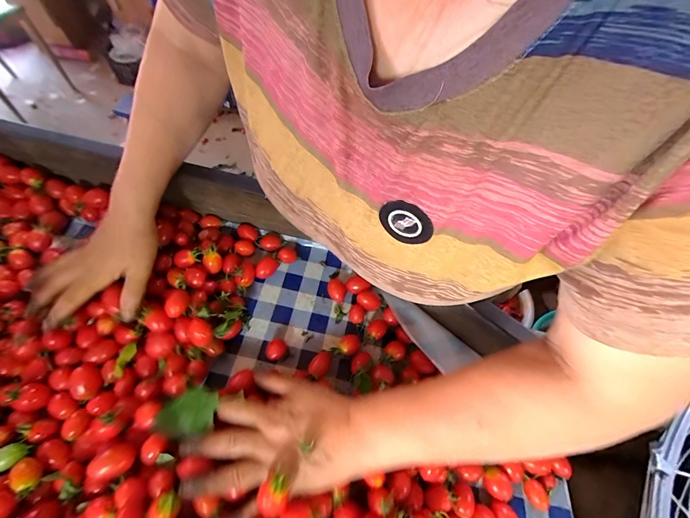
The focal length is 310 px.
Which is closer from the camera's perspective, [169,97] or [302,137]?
[302,137]

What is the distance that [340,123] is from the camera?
201 mm

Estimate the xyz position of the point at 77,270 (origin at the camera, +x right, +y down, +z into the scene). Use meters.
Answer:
(-0.293, 0.013, 0.341)

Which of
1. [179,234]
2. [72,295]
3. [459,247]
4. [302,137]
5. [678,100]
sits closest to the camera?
[678,100]

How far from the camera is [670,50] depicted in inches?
4.36

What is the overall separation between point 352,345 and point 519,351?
0.612 feet

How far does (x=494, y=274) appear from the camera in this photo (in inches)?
7.57

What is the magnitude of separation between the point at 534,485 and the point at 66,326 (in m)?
0.528

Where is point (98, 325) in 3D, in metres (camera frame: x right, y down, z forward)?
(-0.276, 0.074, 0.350)

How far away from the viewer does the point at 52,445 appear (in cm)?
30.0

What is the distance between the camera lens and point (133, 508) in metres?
0.261

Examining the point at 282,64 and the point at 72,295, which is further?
the point at 72,295

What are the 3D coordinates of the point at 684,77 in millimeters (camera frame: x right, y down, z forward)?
(119, -64, 110)

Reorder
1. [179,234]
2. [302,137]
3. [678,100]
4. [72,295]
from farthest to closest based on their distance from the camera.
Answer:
[179,234] → [72,295] → [302,137] → [678,100]

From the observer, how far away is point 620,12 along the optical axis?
0.116m

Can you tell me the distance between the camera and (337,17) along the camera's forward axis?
0.177 metres

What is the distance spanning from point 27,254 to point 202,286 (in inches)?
8.79

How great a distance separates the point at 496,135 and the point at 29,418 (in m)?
0.477

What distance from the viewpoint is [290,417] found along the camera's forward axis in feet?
0.952

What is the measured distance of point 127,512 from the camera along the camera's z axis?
0.257 m

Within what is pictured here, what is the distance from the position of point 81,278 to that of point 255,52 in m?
0.304

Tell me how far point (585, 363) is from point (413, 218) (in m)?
0.144

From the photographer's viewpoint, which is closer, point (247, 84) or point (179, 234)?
point (247, 84)
